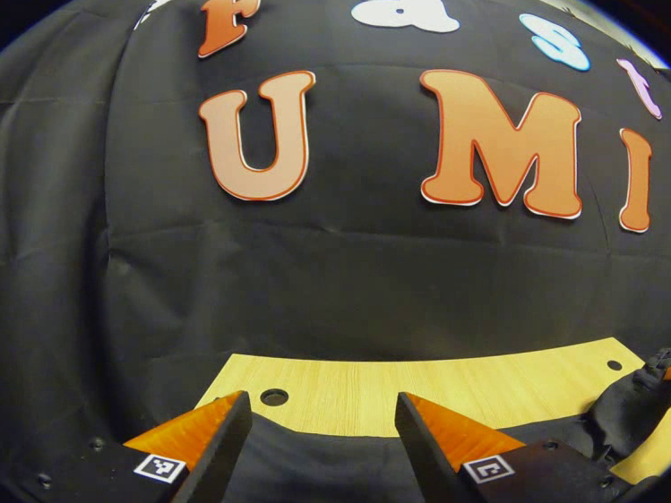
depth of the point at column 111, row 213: 51.1 centimetres.
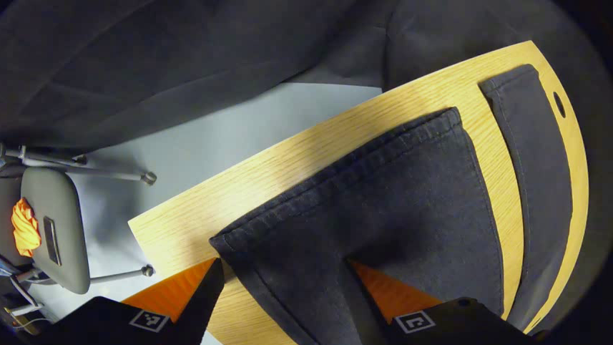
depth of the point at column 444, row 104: 13.8 centimetres.
